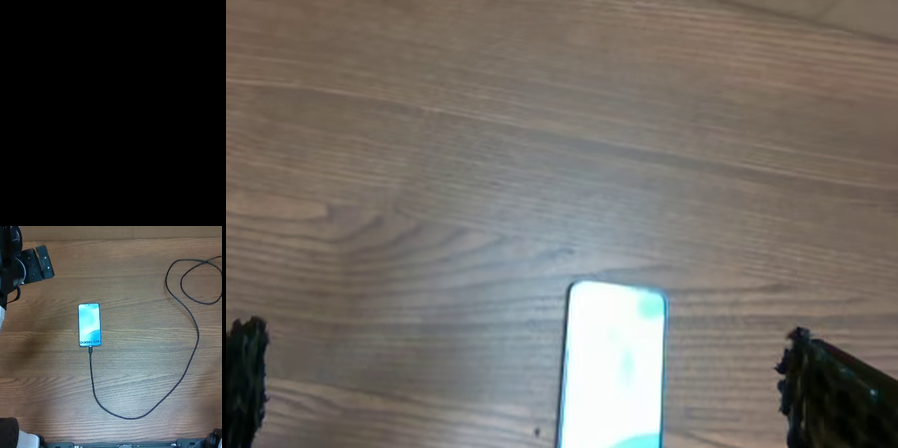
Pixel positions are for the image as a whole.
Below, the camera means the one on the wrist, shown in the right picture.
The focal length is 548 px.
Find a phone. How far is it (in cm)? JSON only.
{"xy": [613, 372], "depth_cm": 39.3}
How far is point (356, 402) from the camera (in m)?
0.367
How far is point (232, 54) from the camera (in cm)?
42.0
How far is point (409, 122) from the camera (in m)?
0.428
